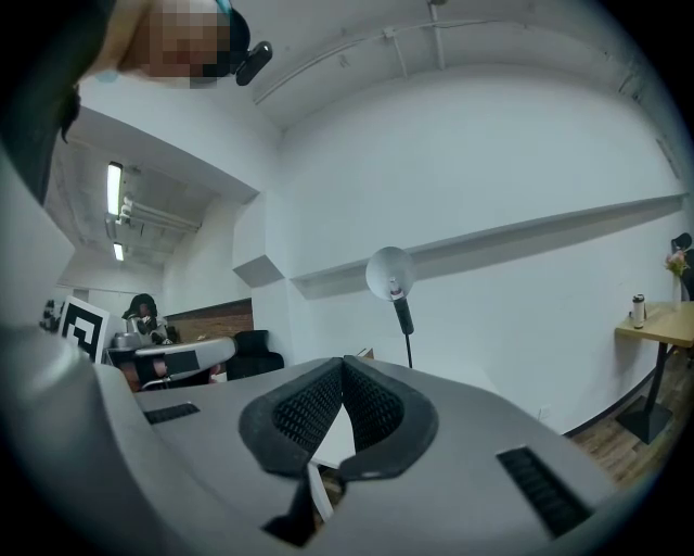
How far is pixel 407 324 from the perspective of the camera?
54.1cm

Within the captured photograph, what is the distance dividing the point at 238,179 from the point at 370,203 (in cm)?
92.9

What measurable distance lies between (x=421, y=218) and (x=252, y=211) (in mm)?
1145

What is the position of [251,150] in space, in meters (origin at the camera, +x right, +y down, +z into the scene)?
(-0.785, -1.026, 1.038)

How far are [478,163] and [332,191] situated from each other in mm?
890

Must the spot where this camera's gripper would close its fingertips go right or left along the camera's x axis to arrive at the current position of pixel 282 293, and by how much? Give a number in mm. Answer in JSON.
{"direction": "left", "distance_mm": 420}

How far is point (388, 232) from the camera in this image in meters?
0.820

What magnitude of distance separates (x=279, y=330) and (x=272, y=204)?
882 mm

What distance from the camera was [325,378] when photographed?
0.261 feet

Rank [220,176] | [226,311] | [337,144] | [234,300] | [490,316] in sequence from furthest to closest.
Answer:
1. [226,311]
2. [234,300]
3. [337,144]
4. [220,176]
5. [490,316]

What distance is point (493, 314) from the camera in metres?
0.678

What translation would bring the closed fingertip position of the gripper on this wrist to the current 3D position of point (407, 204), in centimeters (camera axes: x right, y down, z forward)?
(32.5, -42.6, 68.8)

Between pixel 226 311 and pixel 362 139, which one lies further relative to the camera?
pixel 226 311

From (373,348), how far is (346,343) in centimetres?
17.8

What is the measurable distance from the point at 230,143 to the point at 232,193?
1.271ft

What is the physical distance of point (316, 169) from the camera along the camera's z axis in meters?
1.101

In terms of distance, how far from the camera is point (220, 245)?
5.648ft

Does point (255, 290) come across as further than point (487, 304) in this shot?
Yes

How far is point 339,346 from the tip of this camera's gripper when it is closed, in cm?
100.1

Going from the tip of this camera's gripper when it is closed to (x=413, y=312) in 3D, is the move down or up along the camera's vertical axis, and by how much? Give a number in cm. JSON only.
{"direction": "down", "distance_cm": 15.1}

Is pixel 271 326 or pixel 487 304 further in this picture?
pixel 271 326

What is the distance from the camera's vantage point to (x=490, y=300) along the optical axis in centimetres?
69.6

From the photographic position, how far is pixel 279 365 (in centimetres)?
90.5

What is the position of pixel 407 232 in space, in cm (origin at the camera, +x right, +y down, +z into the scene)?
(30.2, -21.3, 77.9)

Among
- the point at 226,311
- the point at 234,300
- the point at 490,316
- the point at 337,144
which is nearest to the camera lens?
the point at 490,316

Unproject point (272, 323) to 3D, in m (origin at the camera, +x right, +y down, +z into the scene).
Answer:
(-0.510, 0.328, 1.051)

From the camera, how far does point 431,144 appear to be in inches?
29.90
